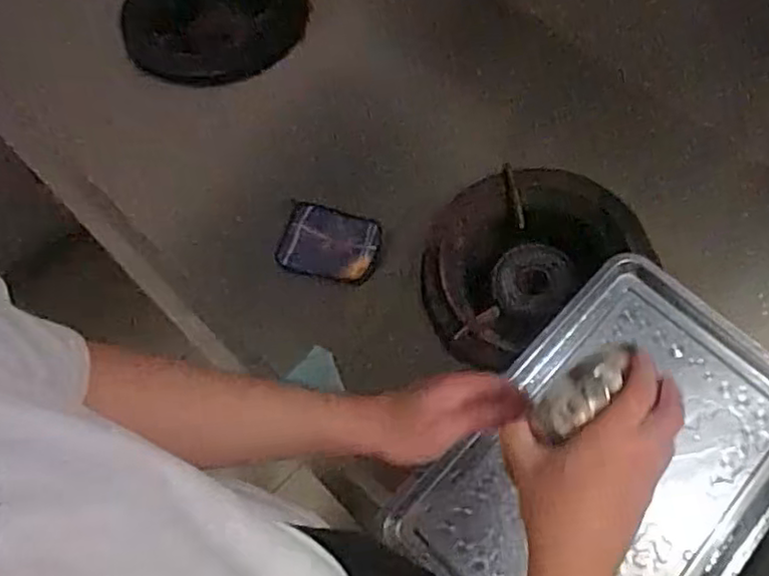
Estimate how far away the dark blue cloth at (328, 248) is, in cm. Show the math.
Opposite edges: (283, 232), (379, 260)
Real span ≈ 14.3 cm
Span in pixels = √((379 − 283)² + (260 − 232)²) = 100 px
Focal length ≈ 670 px
Depth = focal length × real span / span in pixels = 670 × 14.3 / 100 = 95.8 cm
